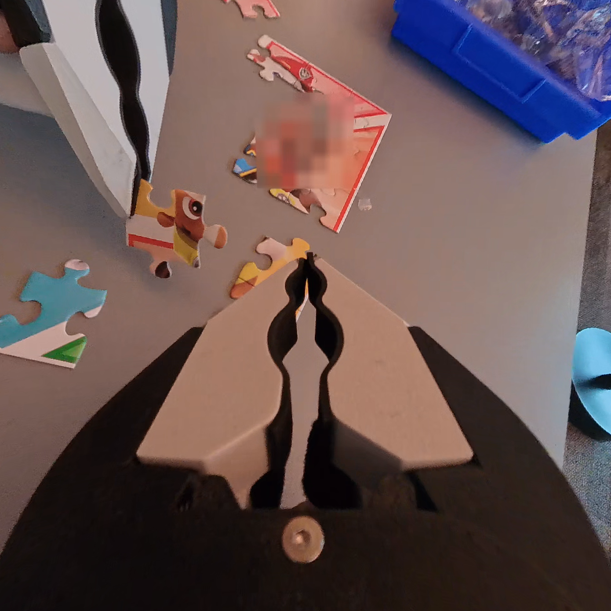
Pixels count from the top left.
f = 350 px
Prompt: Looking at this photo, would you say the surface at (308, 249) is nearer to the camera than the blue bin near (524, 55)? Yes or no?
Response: Yes

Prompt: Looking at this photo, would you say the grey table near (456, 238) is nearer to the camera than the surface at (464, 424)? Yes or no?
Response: No

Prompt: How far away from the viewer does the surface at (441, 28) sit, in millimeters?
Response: The depth is 288 millimeters.

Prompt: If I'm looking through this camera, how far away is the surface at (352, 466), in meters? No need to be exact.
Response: Somewhere near 0.07 meters.

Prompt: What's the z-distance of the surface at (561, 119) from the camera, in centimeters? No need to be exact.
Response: 30 centimeters from the camera.

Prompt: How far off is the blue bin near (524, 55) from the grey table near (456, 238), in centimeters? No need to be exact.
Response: I'd say 17 centimeters.

